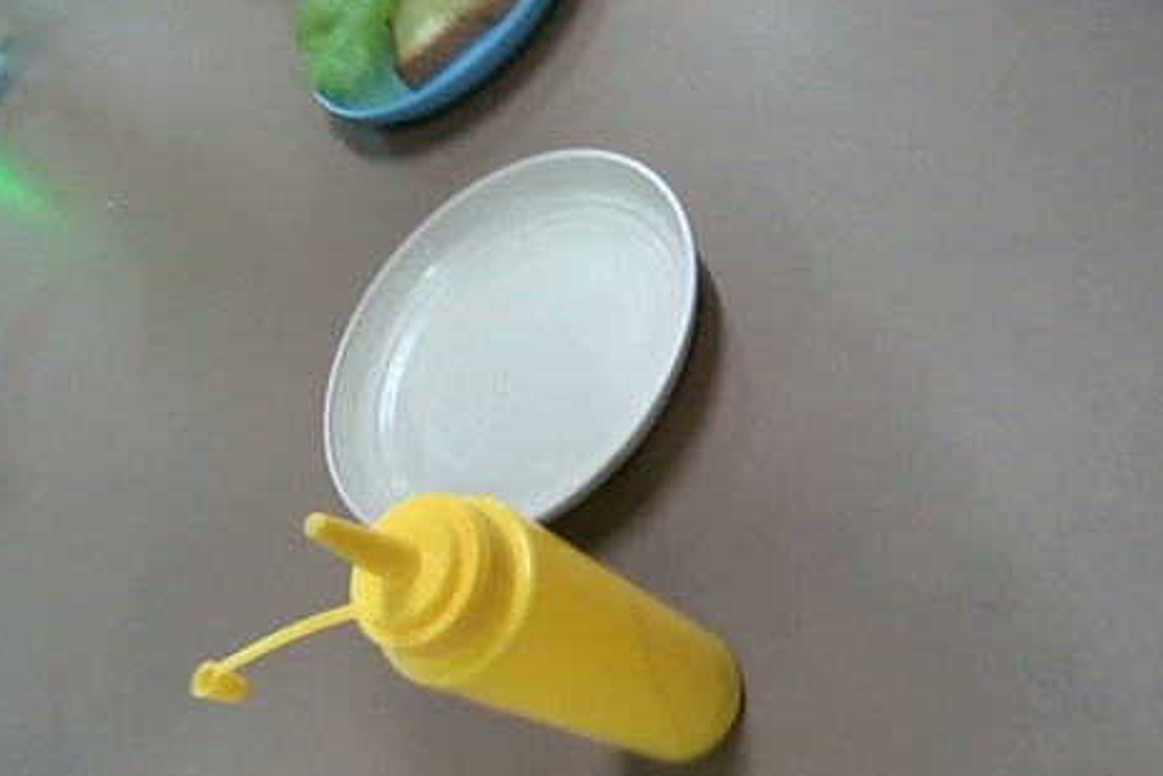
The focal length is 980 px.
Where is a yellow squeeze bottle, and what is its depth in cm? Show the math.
Location: (486, 611)
Edge pixels: (467, 697), (494, 501)
Size in pixels = √((494 − 467)² + (697 − 501)²) = 198 px
Physical size ≈ 4.8 cm
Depth = focal length × physical size ÷ size in pixels = 980 × 4.8 ÷ 198 = 23.8 cm
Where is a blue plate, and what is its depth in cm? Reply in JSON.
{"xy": [393, 99], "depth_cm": 57.9}
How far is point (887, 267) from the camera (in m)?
0.366
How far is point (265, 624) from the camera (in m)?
0.475
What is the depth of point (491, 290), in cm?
46.9
